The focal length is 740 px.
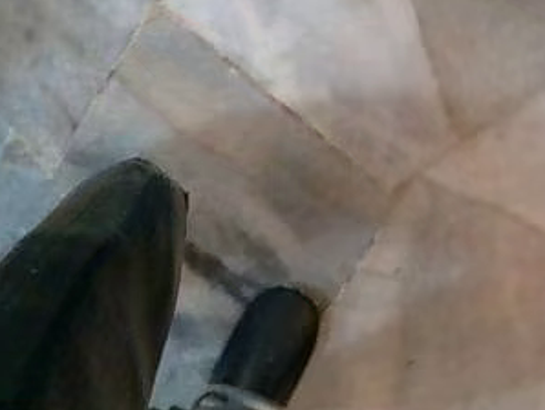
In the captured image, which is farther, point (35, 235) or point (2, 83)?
point (2, 83)

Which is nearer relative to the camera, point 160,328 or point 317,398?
point 160,328

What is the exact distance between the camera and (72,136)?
2.191 ft

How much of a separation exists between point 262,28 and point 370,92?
11.1 cm

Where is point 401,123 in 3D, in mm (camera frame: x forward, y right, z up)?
(648, 115, 73)

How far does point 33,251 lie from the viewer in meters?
0.08

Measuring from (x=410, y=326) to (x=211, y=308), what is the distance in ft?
0.58

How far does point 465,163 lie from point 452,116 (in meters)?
0.04

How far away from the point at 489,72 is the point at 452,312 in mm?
216

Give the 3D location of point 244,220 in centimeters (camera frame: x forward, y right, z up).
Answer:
(65.8, -2.3, -1.3)

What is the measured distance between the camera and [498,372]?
0.64 m

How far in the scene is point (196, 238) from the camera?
0.66 meters

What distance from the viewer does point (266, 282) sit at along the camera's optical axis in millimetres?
656

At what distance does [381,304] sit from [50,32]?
0.38 metres

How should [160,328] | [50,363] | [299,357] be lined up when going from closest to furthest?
1. [50,363]
2. [160,328]
3. [299,357]

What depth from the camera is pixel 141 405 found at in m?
0.09

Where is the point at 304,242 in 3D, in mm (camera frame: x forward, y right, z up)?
(654, 30, -33)

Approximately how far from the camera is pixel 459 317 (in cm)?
64.3

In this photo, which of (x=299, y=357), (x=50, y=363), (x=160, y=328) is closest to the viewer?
(x=50, y=363)

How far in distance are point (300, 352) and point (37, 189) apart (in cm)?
26.9

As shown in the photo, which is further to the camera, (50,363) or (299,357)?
(299,357)

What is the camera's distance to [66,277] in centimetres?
7.2

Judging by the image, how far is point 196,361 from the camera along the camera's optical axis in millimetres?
660
